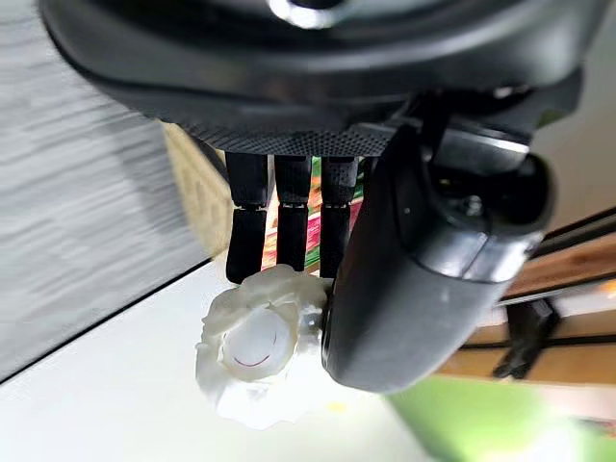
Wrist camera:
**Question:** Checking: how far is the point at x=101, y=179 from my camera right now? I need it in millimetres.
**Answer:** Approximately 1154 millimetres.

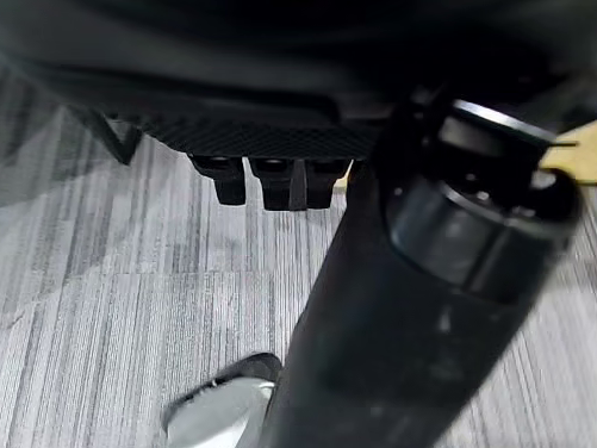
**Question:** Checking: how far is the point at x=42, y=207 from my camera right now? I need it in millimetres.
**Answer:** Approximately 738 millimetres.

